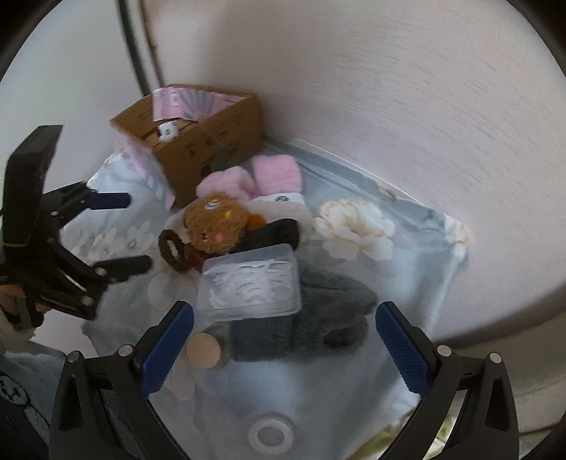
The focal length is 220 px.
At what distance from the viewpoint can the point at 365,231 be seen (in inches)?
9.36

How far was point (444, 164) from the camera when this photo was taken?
6.68 inches

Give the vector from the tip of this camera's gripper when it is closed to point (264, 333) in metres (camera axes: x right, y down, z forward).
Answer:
(-0.014, 0.032, 0.018)

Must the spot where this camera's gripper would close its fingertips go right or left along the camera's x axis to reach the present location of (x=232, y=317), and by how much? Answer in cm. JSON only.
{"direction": "left", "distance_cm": 3.8}

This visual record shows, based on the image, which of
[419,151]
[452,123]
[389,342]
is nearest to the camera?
[389,342]

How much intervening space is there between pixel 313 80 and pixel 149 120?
39.2 cm

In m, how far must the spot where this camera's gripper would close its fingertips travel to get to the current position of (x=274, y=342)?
0.04

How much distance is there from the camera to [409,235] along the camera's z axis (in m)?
0.23

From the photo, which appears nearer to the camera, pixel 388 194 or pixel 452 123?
pixel 452 123

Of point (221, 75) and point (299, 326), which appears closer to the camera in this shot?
point (299, 326)

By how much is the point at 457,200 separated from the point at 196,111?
479mm

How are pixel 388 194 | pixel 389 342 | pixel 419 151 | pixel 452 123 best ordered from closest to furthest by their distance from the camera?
pixel 389 342 < pixel 452 123 < pixel 419 151 < pixel 388 194

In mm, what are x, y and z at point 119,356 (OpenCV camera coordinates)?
(-59, 43, 53)

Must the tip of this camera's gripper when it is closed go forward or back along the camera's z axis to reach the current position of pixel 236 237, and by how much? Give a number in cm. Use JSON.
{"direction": "forward", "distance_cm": 4.7}

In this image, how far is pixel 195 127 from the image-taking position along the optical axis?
8.37 inches

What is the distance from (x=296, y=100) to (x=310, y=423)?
1.202 feet

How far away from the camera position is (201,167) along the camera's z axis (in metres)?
0.25

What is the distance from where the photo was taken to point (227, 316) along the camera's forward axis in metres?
0.15

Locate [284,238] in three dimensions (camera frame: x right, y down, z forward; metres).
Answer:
(0.002, 0.001, 0.176)

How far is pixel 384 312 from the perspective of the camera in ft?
0.30

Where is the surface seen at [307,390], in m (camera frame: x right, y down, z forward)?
(0.023, 0.135, 0.159)

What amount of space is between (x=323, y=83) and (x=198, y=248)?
0.23 m

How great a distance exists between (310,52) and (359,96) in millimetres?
82

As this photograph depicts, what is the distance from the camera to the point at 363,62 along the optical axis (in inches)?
6.28

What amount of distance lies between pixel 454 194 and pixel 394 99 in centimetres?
11.9

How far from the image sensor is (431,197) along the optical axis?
8.08 inches

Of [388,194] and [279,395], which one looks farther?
[388,194]
